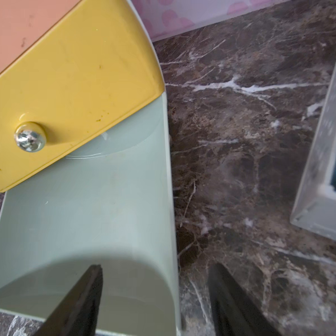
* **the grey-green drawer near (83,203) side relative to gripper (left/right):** left
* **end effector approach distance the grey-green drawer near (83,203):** 13 centimeters
